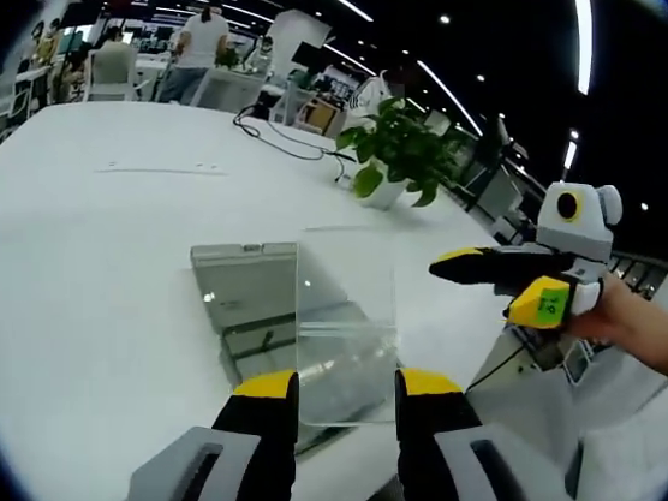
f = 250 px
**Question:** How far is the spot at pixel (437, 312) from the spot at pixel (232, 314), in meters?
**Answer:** 0.377

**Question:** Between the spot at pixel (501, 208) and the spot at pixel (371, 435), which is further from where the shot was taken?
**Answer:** spot at pixel (501, 208)

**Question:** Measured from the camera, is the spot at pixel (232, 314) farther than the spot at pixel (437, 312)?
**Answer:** no

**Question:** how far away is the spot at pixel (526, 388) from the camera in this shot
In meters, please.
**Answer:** 0.229

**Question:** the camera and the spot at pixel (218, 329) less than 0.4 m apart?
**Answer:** yes

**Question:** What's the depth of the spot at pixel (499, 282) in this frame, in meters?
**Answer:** 0.207

